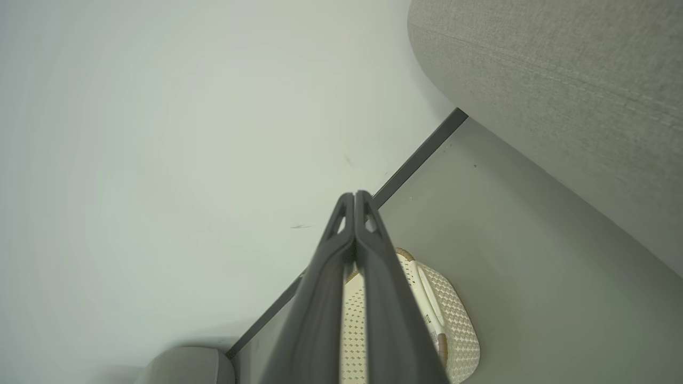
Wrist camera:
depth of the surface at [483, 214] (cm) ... 53.0
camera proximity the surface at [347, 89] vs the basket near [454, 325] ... basket near [454, 325]
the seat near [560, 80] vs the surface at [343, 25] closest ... seat near [560, 80]
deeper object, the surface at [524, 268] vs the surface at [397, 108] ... surface at [397, 108]
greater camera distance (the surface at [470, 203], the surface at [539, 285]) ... surface at [470, 203]
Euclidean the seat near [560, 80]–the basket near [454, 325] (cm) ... 33.9
